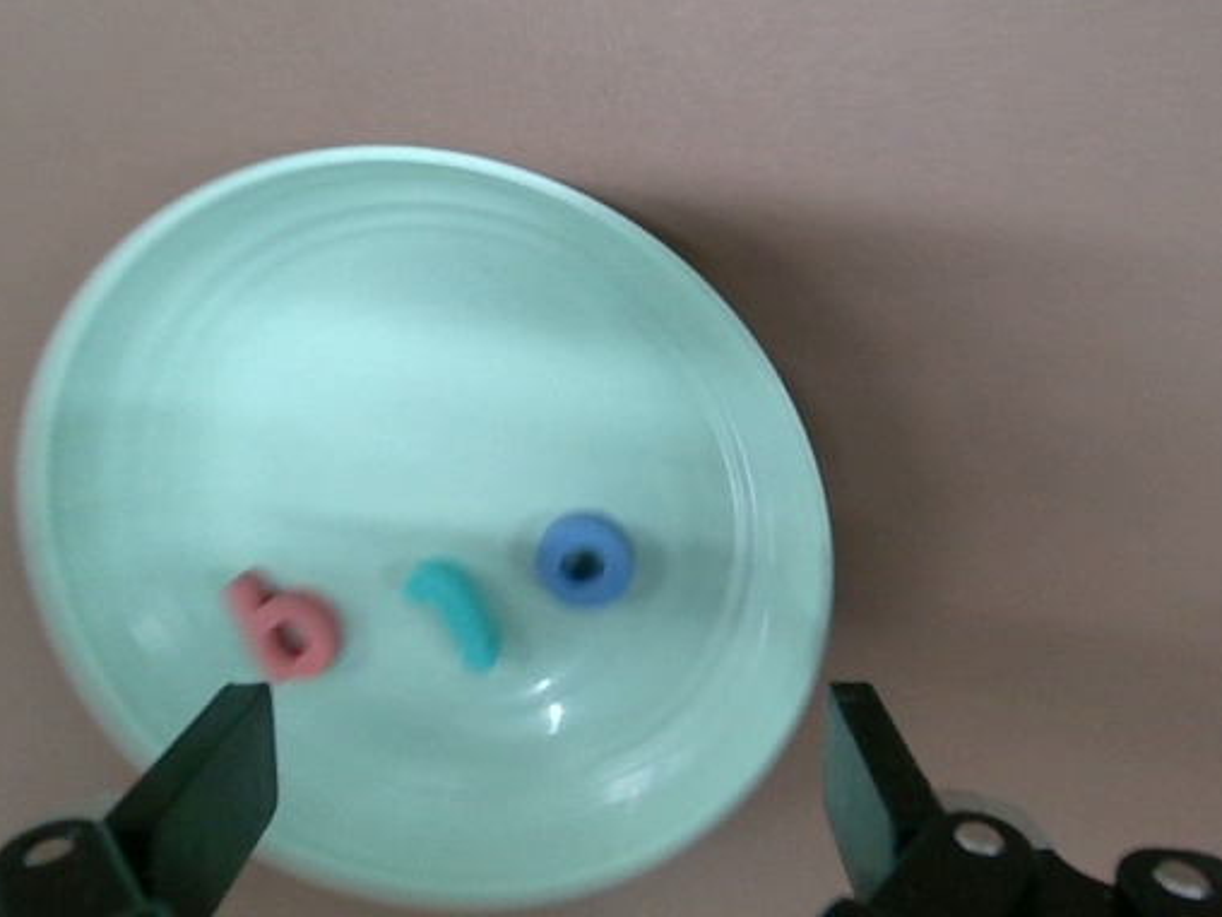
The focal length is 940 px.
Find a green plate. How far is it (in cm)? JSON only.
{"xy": [196, 391], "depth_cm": 23.5}
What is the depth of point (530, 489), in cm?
23.4
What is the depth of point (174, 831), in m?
0.116
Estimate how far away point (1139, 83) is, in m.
0.199
